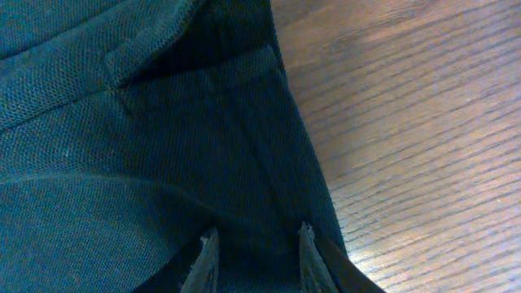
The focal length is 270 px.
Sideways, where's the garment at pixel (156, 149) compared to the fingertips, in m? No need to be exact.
0.03 m to the left.
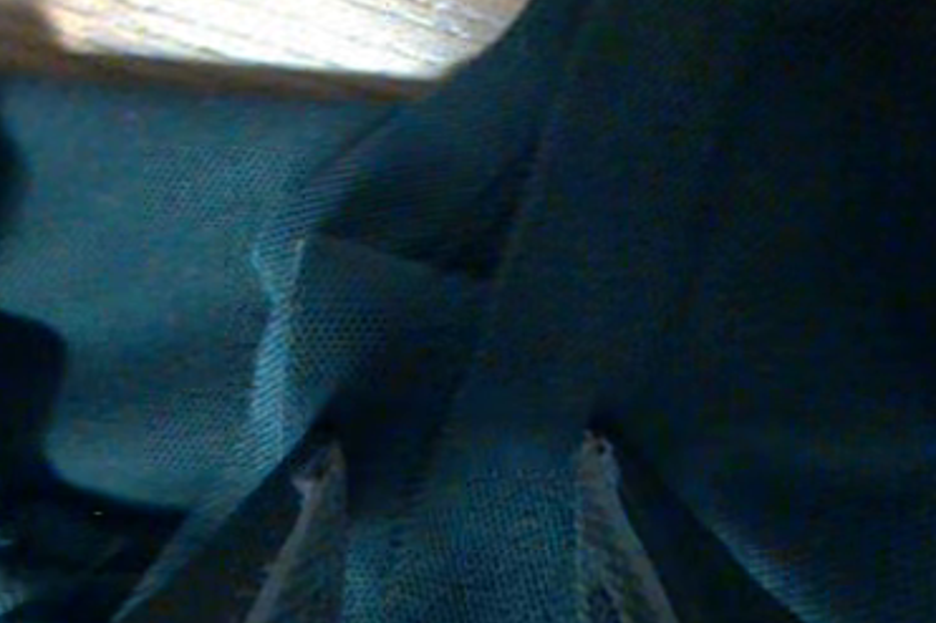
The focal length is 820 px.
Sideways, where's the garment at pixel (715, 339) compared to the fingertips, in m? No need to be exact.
0.03 m to the right.
